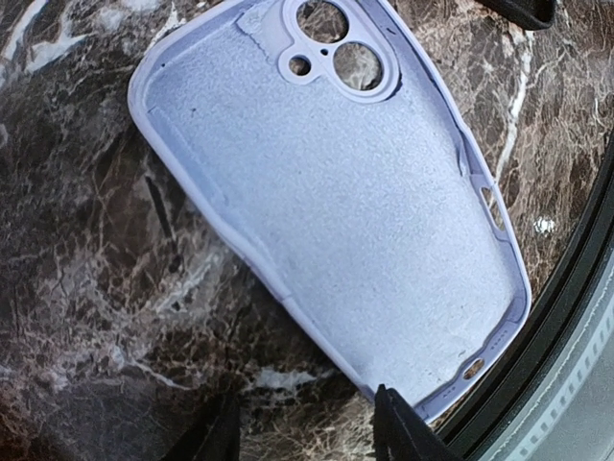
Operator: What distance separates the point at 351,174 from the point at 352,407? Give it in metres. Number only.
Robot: 0.08
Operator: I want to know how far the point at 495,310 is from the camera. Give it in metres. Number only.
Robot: 0.11
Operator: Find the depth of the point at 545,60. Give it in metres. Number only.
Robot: 0.11
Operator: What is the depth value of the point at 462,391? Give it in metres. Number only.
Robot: 0.11
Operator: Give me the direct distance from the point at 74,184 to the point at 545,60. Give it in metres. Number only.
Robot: 0.19
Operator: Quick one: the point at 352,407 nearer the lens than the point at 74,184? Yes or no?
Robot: no
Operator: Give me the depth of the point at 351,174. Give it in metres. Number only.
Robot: 0.09
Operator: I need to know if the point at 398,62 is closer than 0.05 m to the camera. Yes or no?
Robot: no
